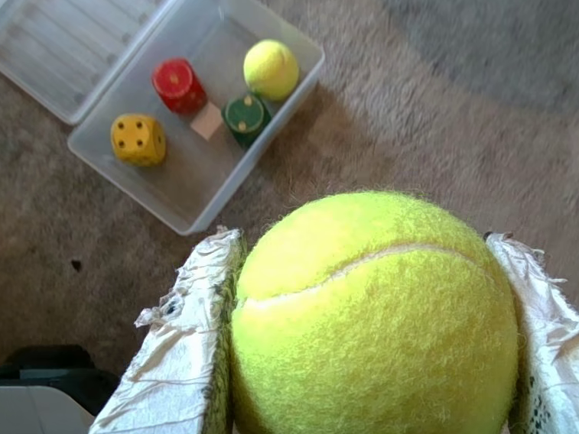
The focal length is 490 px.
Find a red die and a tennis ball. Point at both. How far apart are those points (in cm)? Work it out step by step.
Red die: pixel (176, 82), depth ≈ 58.9 cm
Tennis ball: pixel (271, 69), depth ≈ 57.8 cm
Difference in the image plane ≈ 11.5 cm
Depth difference = 58.9 − 57.8 = 1.1 cm
Straight-line distance = √(difference in the image plane² + depth difference²) = √(11.5² + 1.1²) = 11.6 cm
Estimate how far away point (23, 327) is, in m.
0.644
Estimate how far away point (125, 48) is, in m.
0.641
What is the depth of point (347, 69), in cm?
63.6
